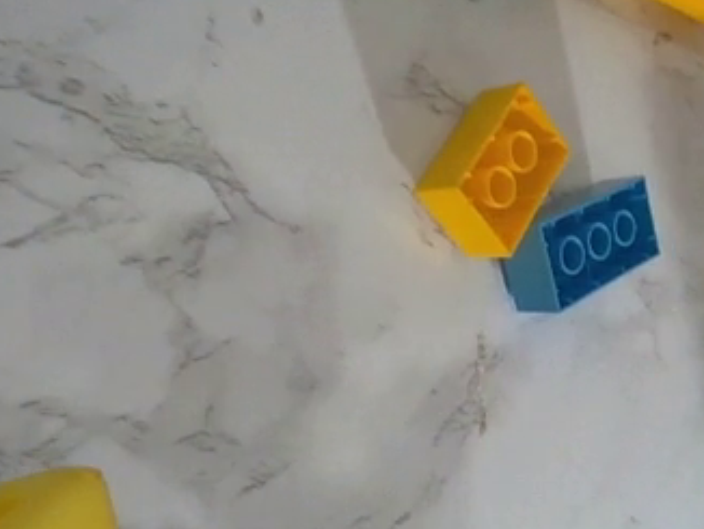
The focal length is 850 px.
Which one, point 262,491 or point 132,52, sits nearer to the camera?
point 132,52

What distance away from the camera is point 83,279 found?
0.208m

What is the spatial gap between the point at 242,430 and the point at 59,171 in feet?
0.272

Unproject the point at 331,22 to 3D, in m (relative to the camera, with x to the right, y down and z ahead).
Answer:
(-0.006, -0.072, 0.252)

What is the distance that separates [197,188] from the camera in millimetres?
226

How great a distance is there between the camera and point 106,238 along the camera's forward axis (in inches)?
8.30

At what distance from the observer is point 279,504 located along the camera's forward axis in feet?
0.786

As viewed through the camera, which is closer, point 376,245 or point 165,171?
point 165,171

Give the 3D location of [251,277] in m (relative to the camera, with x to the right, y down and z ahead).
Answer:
(-0.027, 0.004, 0.235)

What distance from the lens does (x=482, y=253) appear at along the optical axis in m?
0.272

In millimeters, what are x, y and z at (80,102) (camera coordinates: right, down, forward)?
(-65, -39, 208)

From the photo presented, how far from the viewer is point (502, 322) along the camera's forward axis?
0.294m

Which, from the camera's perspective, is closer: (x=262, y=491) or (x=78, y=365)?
(x=78, y=365)

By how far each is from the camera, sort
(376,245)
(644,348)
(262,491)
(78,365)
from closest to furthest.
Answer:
(78,365) < (262,491) < (376,245) < (644,348)

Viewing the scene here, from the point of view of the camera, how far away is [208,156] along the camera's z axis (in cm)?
22.7

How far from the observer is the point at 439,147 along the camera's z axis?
0.909 ft

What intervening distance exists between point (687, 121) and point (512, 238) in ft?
0.502

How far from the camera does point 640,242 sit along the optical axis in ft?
1.016

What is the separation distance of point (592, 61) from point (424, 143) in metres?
0.098

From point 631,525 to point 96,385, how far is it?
0.758ft

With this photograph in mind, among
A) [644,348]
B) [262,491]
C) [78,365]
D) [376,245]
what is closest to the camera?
[78,365]

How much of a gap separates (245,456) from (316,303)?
1.86 inches

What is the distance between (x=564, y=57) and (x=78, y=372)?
0.690 ft
